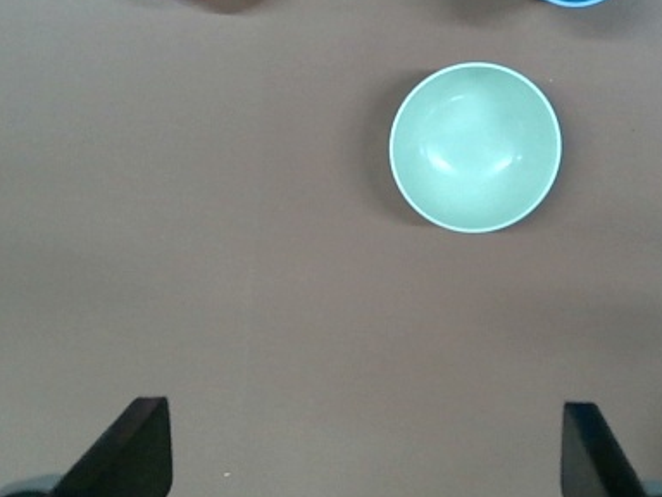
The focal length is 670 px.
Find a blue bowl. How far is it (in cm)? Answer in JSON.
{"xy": [474, 140], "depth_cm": 57.1}
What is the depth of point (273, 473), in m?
0.634
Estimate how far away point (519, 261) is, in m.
0.599
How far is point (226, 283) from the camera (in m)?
0.599
